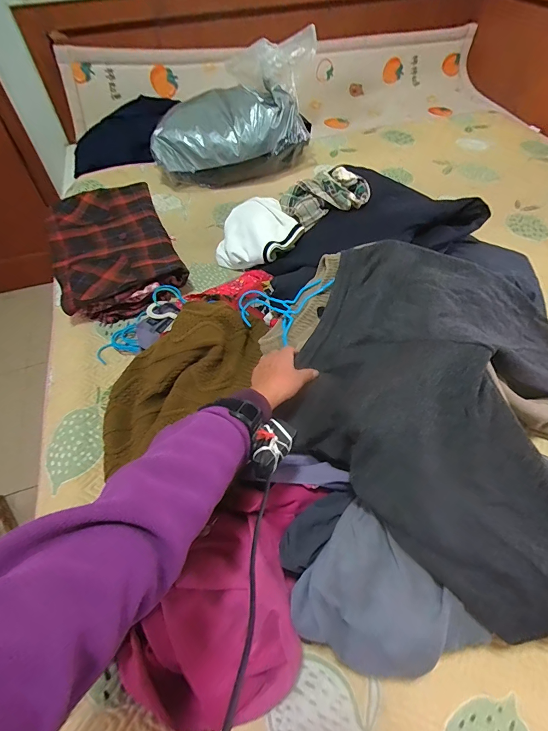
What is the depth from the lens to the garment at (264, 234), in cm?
97.3
